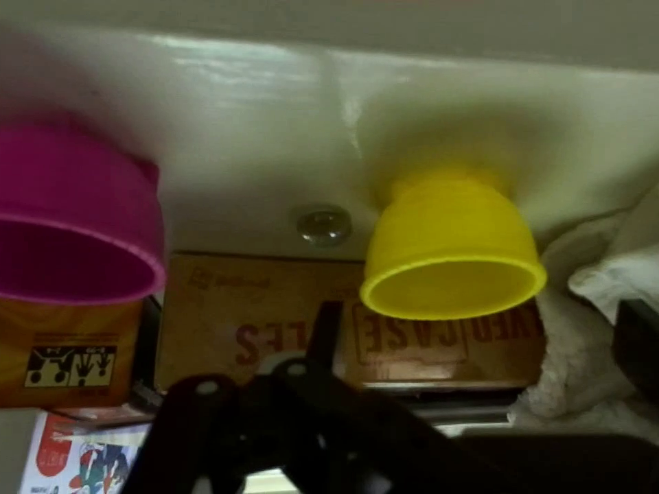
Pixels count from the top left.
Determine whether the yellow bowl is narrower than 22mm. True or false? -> false
